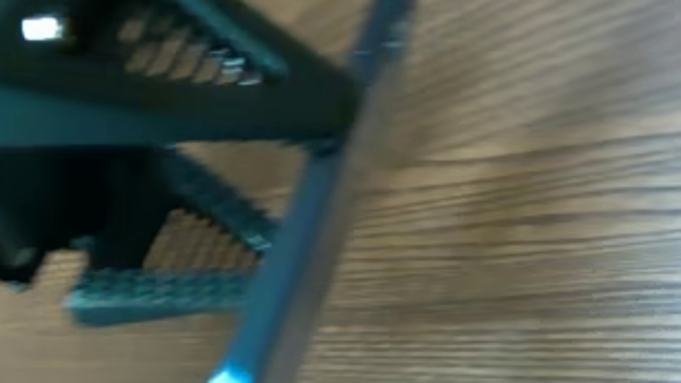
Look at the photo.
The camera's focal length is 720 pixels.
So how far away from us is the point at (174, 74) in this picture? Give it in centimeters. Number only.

15.8

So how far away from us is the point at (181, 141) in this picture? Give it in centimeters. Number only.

14.6

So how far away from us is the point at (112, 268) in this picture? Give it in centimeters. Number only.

21.5

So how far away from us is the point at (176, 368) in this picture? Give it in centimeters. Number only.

43.8

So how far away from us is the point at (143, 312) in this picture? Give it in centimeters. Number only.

21.2

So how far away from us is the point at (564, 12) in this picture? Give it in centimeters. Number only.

35.3

